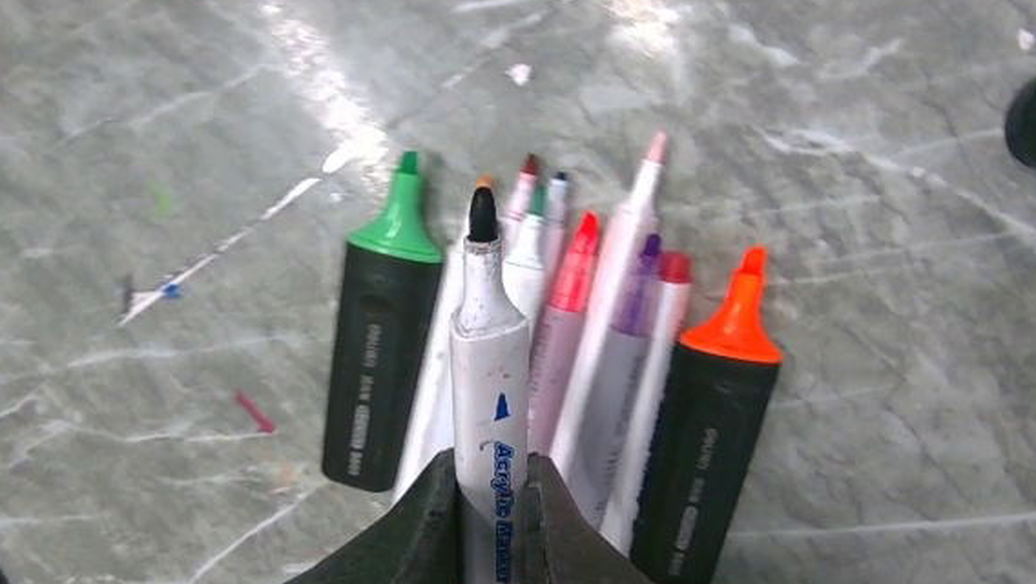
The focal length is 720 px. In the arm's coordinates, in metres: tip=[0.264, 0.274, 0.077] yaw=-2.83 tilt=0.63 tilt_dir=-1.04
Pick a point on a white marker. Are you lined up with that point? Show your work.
White marker: at (673, 261)
Where the gripper would land if it went straight down: (529, 403)
Gap right in the image ~ 0.038 m
Gap up in the image ~ 0.038 m
Image right, in the arm's axes = (cos(yaw), sin(yaw)) = (cos(-2.83), sin(-2.83)) = (-0.952, -0.307)
Image up, in the arm's axes = (-sin(yaw), cos(yaw)) = (0.307, -0.952)
Move = gap right * image right + gap up * image up = 0.038 * (-0.952, -0.307) + 0.038 * (0.307, -0.952) = (-0.025, -0.048) m
New position = tip + move = (0.264, 0.274) + (-0.025, -0.048) = (0.239, 0.226) m
Length of the move = sqrt((-0.025)**2 + (-0.048)**2) = 0.054 m
Lined up (within 0.02 m)? 0.054 >= 0.02, so no
